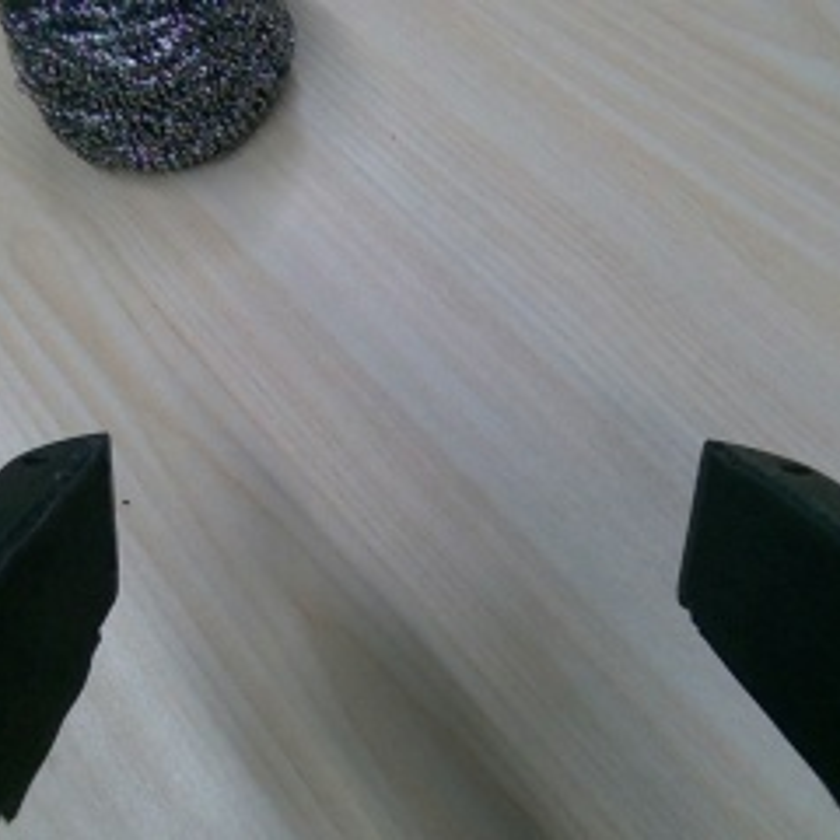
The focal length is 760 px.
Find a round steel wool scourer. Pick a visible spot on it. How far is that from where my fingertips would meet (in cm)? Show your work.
Where the fingertips would meet: pixel (383, 478), depth ~ 11.2 cm
Round steel wool scourer: pixel (148, 75), depth ~ 14.7 cm
Forward = object depth - fingertip depth = 14.7 - 11.2 = 3.5 cm
Right of the fingertips ~ -4.3 cm
Down from the fingertips ~ -7.6 cm
Total distance = sqrt(forward**2 + right**2 + down**2) = sqrt(3.5**2 + (-4.3)**2 + (-7.6)**2) = 9.4 cm
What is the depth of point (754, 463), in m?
0.086
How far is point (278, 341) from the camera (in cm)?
15.7
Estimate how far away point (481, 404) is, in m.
0.150
